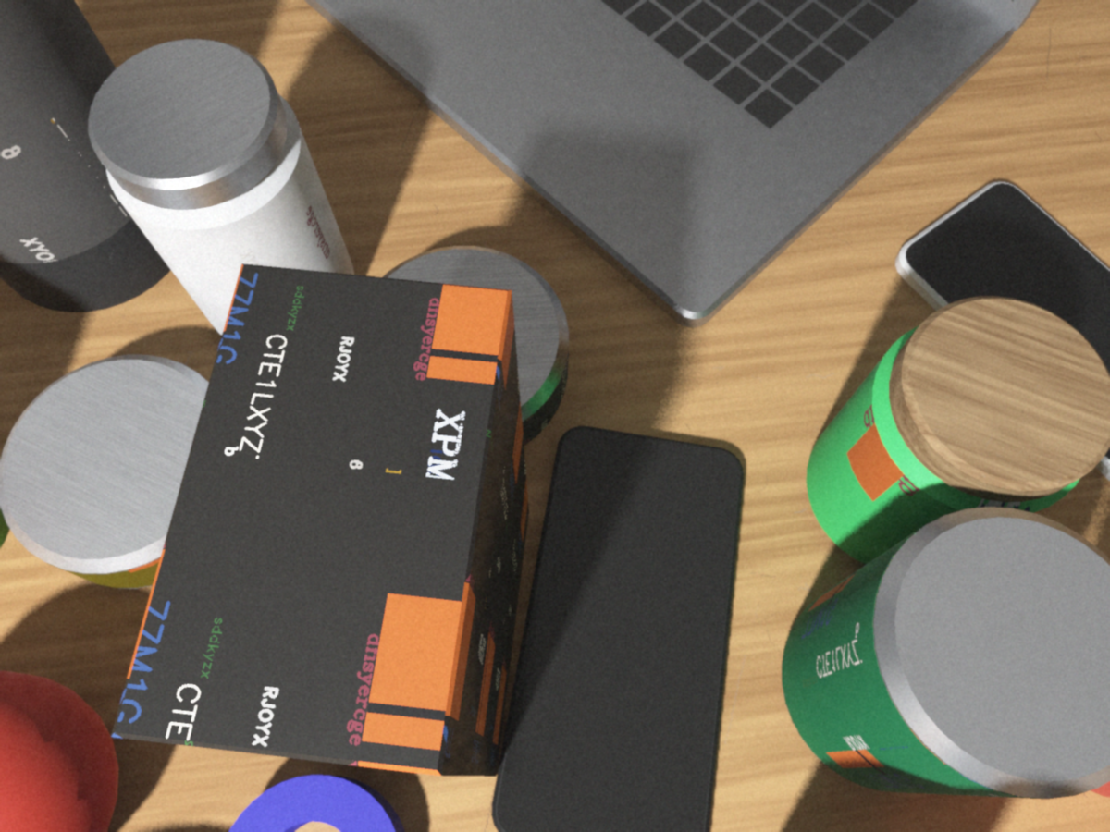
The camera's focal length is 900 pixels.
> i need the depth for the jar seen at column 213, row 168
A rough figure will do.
28 cm
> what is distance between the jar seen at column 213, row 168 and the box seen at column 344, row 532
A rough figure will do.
16 cm
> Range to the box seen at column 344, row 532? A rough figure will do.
17 cm
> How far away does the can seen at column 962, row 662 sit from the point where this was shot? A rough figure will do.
23 cm
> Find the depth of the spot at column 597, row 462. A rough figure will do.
36 cm
